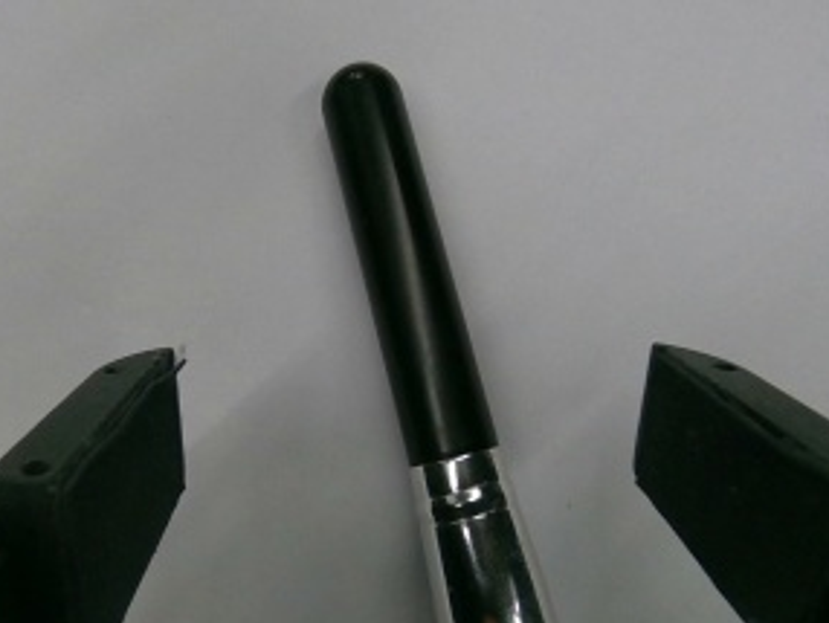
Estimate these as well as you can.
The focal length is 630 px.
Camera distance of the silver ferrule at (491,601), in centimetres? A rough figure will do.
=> 10
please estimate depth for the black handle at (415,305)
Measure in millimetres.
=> 114
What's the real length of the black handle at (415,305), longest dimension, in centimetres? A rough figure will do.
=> 7
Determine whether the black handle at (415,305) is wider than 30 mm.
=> no
